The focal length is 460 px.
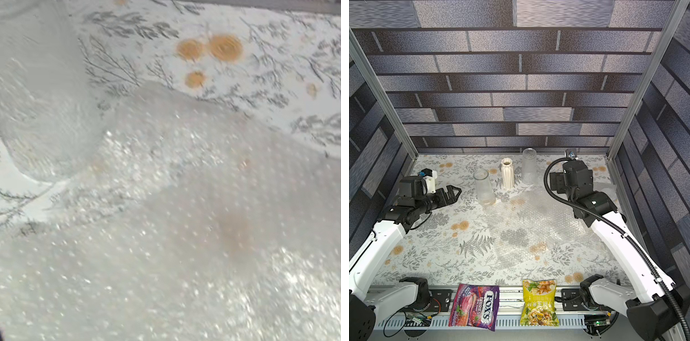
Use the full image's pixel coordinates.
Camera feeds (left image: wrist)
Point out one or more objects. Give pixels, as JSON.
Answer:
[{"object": "textured clear glass vase", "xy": [22, 57]}]

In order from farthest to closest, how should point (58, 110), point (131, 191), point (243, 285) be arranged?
point (131, 191)
point (243, 285)
point (58, 110)

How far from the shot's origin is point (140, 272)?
41.3 cm

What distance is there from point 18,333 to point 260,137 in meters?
0.261

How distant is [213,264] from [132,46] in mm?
239

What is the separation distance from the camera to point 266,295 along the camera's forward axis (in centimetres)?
40.2

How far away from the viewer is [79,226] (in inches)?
16.92

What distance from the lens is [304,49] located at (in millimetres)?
516

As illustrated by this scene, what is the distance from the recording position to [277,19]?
53.4cm

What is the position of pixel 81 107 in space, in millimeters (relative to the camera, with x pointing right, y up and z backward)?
(-71, 52, -394)

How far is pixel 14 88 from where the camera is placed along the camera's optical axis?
13.35 inches

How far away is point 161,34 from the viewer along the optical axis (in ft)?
1.706

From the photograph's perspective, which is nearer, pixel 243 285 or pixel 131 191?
pixel 243 285

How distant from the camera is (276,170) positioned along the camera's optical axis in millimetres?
454

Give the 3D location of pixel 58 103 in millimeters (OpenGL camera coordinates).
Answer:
(-84, 51, -367)

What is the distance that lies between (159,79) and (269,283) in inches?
8.79

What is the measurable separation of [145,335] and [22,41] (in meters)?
0.228
